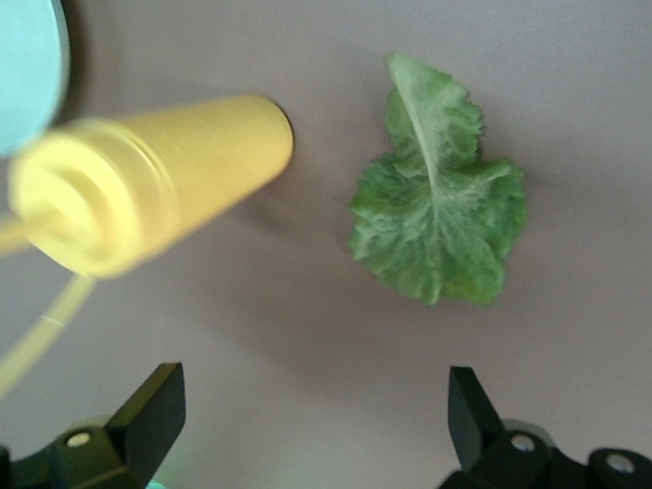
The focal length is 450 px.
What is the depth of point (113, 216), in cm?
17.6
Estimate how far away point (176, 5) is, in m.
0.313
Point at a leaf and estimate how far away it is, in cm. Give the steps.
Location: (439, 213)
Endpoints: (417, 296), (466, 100)
Size in the image = sqrt((466 - 417)^2 + (296 - 100)^2) = 202 px
True size ≈ 14.2 cm
Depth = focal length * true size / size in the image = 450 * 14.2 / 202 = 31.6 cm
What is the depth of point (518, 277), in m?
0.315
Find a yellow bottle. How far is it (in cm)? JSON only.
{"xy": [107, 192], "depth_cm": 17.4}
